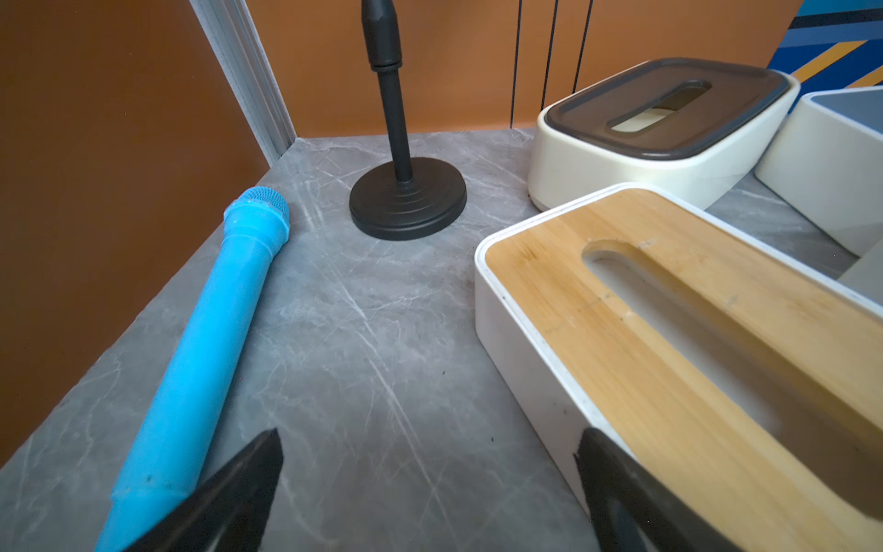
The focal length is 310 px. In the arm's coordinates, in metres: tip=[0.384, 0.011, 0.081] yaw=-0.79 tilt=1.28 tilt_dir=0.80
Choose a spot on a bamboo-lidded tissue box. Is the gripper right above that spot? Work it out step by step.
Bamboo-lidded tissue box: pixel (706, 397)
Spot straight below the gripper: (444, 503)
Gap right in the picture ~ 0.099 m
Gap up in the picture ~ 0.017 m
Picture right, in the arm's axes = (cos(yaw), sin(yaw)) = (cos(-0.79), sin(-0.79)) = (0.704, -0.710)
Picture up, in the arm's axes = (-sin(yaw), cos(yaw)) = (0.710, 0.704)
Move = gap right * picture right + gap up * picture up = 0.099 * (0.704, -0.710) + 0.017 * (0.710, 0.704) = (0.082, -0.058) m
New position = tip + move = (0.384, 0.011) + (0.082, -0.058) = (0.466, -0.047) m
Distance to move = sqrt(0.082**2 + (-0.058)**2) = 0.100 m
Lined up (within 0.02 m)? 0.100 >= 0.02, so no
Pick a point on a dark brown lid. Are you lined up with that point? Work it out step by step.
Dark brown lid: pixel (709, 94)
Spot straight below the gripper: (444, 503)
Gap right in the picture ~ 0.230 m
Gap up in the picture ~ 0.241 m
Picture right, in the arm's axes = (cos(yaw), sin(yaw)) = (cos(-0.79), sin(-0.79)) = (0.704, -0.710)
Picture up, in the arm's axes = (-sin(yaw), cos(yaw)) = (0.710, 0.704)
Move = gap right * picture right + gap up * picture up = 0.230 * (0.704, -0.710) + 0.241 * (0.710, 0.704) = (0.333, 0.006) m
New position = tip + move = (0.384, 0.011) + (0.333, 0.006) = (0.717, 0.017) m
Distance to move = sqrt(0.333**2 + 0.006**2) = 0.333 m
Lined up (within 0.02 m)? 0.333 >= 0.02, so no
